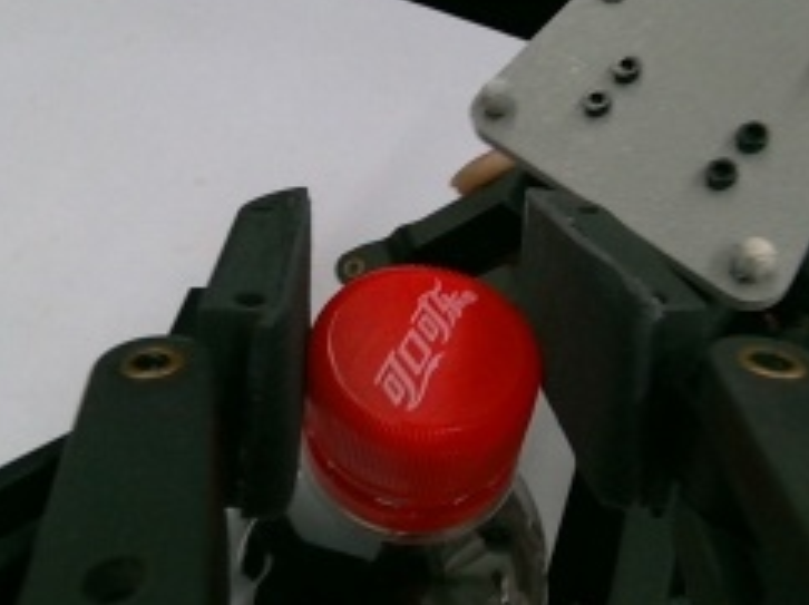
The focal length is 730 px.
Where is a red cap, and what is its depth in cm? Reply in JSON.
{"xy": [422, 352], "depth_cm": 10.2}
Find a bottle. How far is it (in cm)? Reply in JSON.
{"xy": [399, 559], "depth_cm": 11.5}
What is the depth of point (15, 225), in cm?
35.5
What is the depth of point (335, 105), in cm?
45.4
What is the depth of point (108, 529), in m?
0.053
